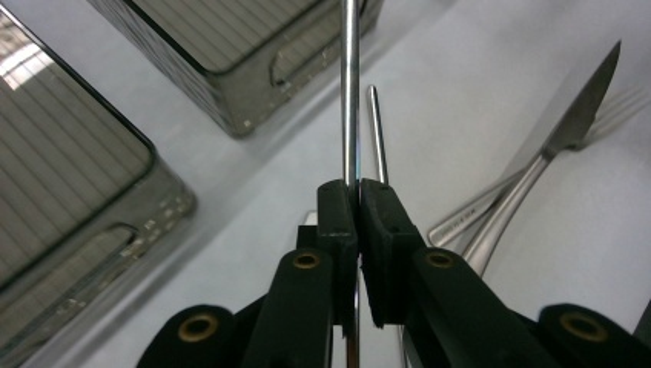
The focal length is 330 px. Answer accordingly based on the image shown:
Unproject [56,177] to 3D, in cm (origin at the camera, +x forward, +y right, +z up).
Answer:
(21.0, -17.1, 0.5)

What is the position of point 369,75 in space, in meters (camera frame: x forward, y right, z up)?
(0.254, 0.033, 0.083)

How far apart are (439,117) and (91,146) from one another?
24.3 centimetres

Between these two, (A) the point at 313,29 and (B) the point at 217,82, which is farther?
(A) the point at 313,29

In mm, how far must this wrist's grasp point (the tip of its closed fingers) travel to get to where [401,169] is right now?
129

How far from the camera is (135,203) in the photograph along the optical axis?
150 millimetres

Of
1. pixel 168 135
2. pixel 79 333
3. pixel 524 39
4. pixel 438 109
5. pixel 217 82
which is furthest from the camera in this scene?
pixel 524 39

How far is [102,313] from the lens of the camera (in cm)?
19.2

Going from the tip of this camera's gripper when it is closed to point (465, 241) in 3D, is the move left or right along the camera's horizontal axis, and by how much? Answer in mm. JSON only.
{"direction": "right", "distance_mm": 84}

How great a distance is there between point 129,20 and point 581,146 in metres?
0.32

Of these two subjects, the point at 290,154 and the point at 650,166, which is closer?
the point at 290,154

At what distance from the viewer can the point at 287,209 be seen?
0.719 ft

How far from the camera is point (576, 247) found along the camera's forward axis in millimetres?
228

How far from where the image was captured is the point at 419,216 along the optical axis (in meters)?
0.23

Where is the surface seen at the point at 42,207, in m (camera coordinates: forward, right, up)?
(0.203, -0.174, -0.014)

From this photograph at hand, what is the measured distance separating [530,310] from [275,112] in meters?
0.22

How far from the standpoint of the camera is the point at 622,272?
226mm

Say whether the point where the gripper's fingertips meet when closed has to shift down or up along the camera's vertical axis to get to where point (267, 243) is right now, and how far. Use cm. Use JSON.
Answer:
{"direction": "down", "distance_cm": 3.0}

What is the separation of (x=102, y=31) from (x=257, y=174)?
0.16 metres

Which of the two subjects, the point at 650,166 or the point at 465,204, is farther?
the point at 650,166

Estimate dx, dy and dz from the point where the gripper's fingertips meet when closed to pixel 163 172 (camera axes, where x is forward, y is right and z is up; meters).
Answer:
(0.040, -0.084, 0.013)

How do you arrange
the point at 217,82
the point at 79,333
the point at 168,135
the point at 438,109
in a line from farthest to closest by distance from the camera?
the point at 438,109, the point at 168,135, the point at 79,333, the point at 217,82

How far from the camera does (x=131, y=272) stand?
200 mm

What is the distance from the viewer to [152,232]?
0.19 metres

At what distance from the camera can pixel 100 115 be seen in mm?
224

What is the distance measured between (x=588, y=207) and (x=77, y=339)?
0.34 m

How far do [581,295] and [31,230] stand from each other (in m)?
0.35
